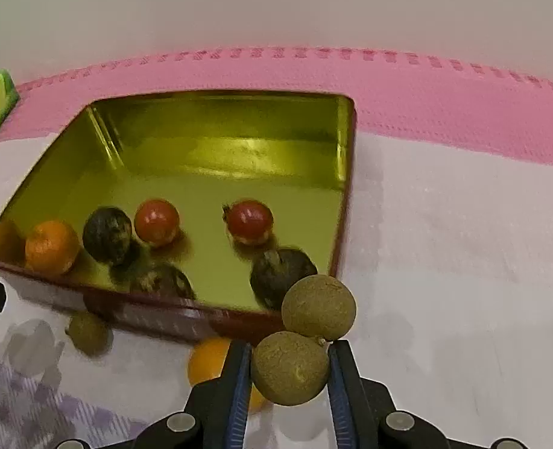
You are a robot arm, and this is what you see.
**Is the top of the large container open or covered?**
Open

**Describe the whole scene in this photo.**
A container with a shiny yellow-green interior sits on a pale cloth with a pink band along its far side, holding several round red, orange and dark green items. A dark gripper at the bottom is at a round brownish item, with another similar one right behind it. An orange round item and a small brownish-green one also lie outside the container.

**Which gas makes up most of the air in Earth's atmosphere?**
Nitrogen makes up most of the air in Earth's atmosphere.

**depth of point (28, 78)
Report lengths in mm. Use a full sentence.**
The depth of point (28, 78) is 493mm.

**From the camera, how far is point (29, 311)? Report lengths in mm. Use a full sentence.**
In this image, the depth of point (29, 311) is roughly 220mm.

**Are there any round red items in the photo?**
Yes, there are round red items in the photo.

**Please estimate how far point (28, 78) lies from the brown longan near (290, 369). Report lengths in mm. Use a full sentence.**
distance from point (28, 78) to the brown longan near (290, 369) is roughly 649mm

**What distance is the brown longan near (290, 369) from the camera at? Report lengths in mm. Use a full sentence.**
The depth at the brown longan near (290, 369) is 102mm.

